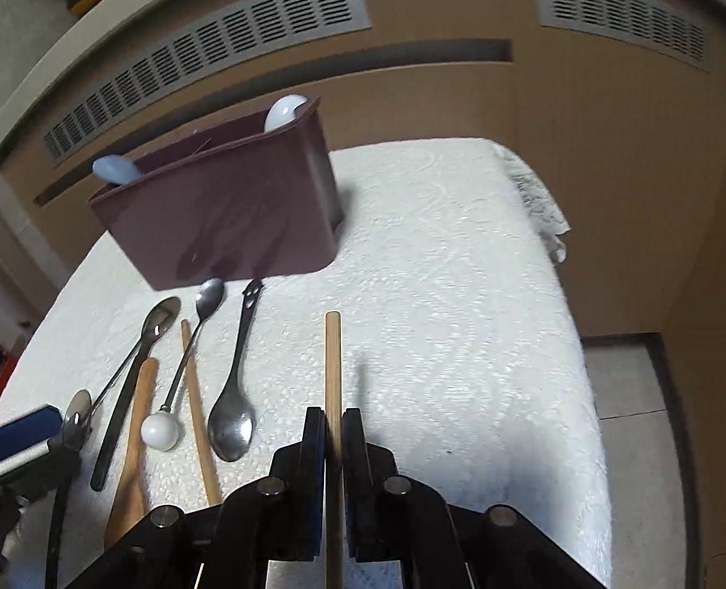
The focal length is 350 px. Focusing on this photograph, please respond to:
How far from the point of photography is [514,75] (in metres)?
0.313

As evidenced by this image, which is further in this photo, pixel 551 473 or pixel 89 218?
pixel 89 218

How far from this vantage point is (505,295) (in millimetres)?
193

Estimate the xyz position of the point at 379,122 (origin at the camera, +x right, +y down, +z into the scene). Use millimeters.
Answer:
(24, -209, 382)

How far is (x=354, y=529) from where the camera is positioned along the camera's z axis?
6.5 cm

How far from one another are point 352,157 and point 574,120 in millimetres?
287

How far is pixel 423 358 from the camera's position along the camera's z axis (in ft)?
0.572

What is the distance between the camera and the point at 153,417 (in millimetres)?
159

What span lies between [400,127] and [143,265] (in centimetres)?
32.2

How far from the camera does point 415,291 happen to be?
209 millimetres

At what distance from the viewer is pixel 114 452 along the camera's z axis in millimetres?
160

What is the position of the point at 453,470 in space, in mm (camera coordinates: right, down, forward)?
(41, 74, 131)

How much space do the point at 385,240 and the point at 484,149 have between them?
193 millimetres

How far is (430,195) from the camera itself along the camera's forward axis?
28.5 cm

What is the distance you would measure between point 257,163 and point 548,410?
0.649 feet

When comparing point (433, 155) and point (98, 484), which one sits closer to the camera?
point (98, 484)

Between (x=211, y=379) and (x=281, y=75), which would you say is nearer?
(x=211, y=379)

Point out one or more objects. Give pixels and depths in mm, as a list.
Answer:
- cloth [475, 283]: 204 mm
- wooden chopstick [332, 362]: 128 mm
- maroon utensil caddy [221, 223]: 213 mm
